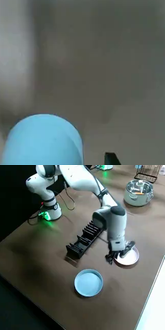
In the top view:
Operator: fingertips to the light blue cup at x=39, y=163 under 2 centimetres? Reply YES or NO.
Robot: NO
